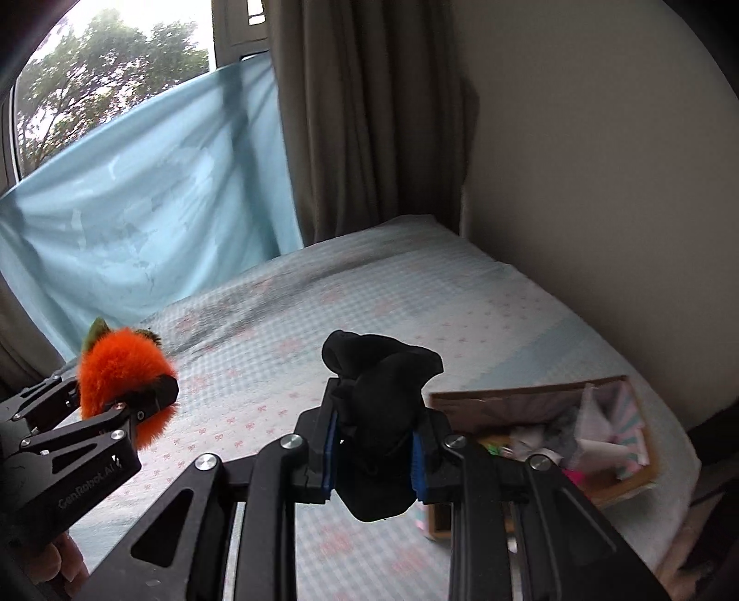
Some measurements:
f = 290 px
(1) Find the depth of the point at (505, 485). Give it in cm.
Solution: Looks like 6.1 cm.
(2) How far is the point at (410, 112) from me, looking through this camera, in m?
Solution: The depth is 0.696 m.
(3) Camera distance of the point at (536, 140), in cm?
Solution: 53.1 cm.
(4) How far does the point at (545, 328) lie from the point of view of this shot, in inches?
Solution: About 19.7 in.
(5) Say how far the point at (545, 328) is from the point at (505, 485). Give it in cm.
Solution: Looks like 54.4 cm.
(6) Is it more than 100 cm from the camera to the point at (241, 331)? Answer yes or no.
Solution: No
